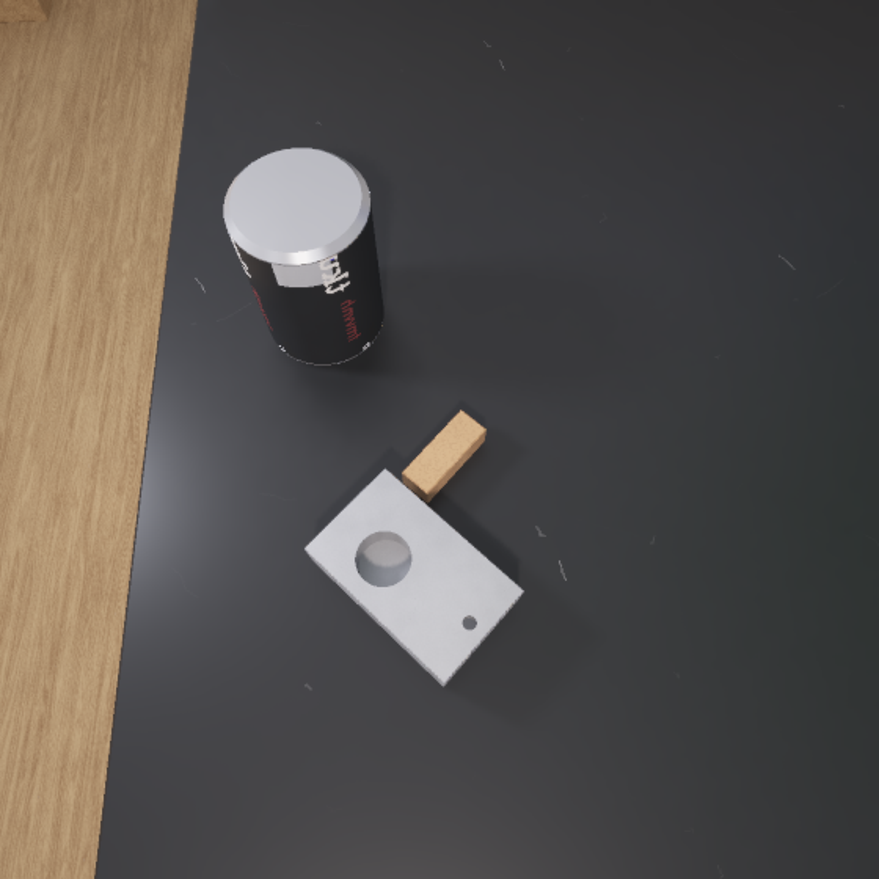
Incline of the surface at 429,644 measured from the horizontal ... 0°
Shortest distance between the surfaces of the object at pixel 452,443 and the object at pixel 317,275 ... 3 inches
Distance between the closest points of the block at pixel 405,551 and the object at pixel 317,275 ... 3 inches
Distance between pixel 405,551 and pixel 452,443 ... 3 inches
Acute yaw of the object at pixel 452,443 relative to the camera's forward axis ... 40°
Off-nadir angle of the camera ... 22°
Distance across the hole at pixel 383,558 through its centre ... 1 inch
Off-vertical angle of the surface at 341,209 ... 90°
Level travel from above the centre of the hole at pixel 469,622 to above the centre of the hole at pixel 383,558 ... 2 inches
